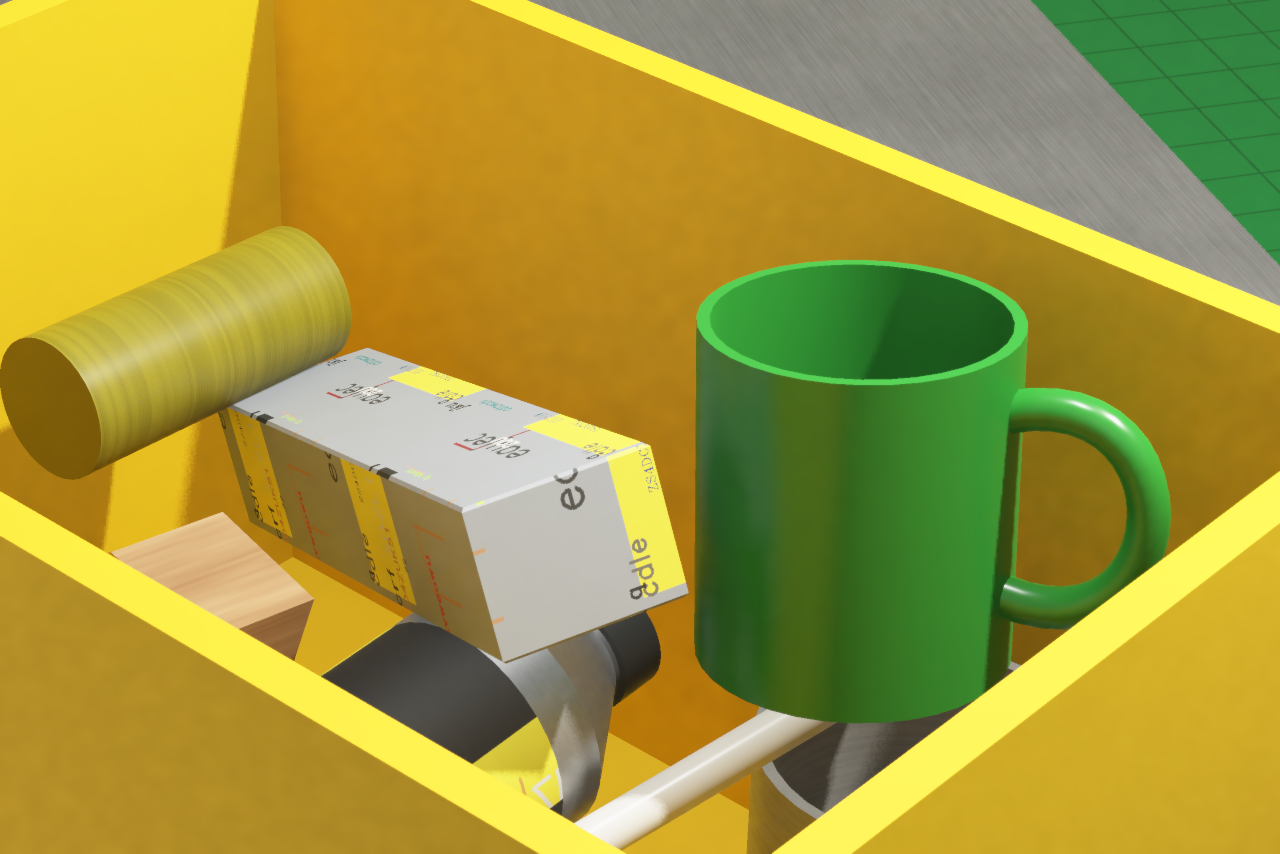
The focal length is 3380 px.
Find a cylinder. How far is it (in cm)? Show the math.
Position in the image: (174, 351)
Opposite edges: (12, 426), (338, 270)
Size in pixels = √((338 - 12)² + (426 - 270)²) = 361 px
True size ≈ 9.7 cm
Depth = focal length × true size / size in pixels = 3380 × 9.7 / 361 = 90.8 cm
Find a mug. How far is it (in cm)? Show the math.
Position in the image: (881, 490)
Opposite edges: (695, 490), (1168, 493)
Size in pixels = √((1168 - 695)² + (493 - 490)²) = 473 px
True size ≈ 10.7 cm
Depth = focal length × true size / size in pixels = 3380 × 10.7 / 473 = 76.5 cm
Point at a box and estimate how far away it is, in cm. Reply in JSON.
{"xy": [457, 501], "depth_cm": 73.3}
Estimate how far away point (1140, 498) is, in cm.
75.1
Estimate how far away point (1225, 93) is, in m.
2.77
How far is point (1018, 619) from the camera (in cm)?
77.6
